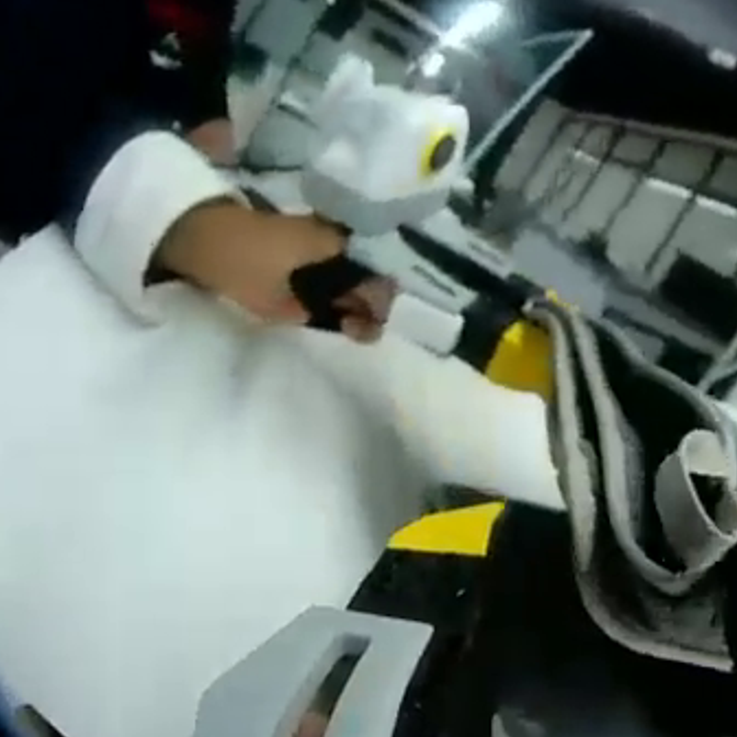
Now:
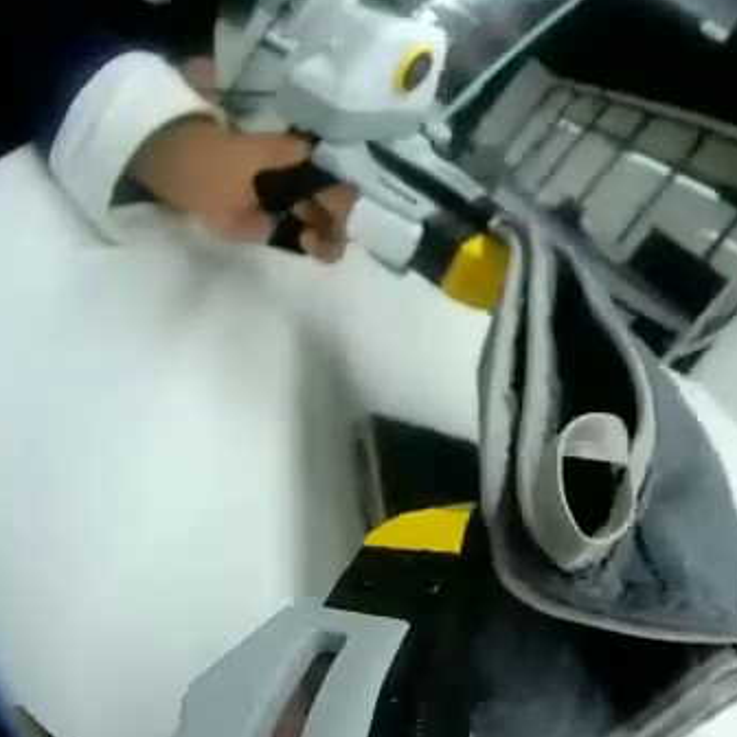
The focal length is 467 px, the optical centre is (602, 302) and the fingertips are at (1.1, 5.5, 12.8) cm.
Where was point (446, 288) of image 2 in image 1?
[490, 374]
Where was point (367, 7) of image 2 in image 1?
[383, 82]
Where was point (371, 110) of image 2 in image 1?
[400, 196]
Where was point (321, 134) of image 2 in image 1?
[352, 226]
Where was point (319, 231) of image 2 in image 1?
[359, 319]
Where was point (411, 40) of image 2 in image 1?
[433, 124]
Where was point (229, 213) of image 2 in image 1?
[264, 296]
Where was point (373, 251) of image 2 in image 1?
[416, 339]
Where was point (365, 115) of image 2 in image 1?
[394, 201]
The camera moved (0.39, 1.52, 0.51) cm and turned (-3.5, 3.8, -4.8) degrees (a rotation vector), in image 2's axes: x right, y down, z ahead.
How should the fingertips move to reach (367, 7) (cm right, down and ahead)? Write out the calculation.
In image 1: (383, 82)
Lens distortion: too large to triangulate
Depth ≈ 16.6 cm
Right of the camera ≈ -11.0 cm
Down from the camera ≈ -13.8 cm
Offset = (right, down, depth) − fingertips = (-11.0, -13.8, 16.6) − (1.1, 5.5, 12.8) = (-12.1, -19.3, 3.8) cm
Is that point where the fingertips would close? no
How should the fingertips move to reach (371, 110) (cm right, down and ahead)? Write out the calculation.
In image 1: (400, 196)
Lens distortion: too large to triangulate
Depth ≈ 18.7 cm
Right of the camera ≈ -10.9 cm
Down from the camera ≈ -9.0 cm
Offset = (right, down, depth) − fingertips = (-10.9, -9.0, 18.7) − (1.1, 5.5, 12.8) = (-12.0, -14.5, 5.9) cm
Is that point where the fingertips would close? no
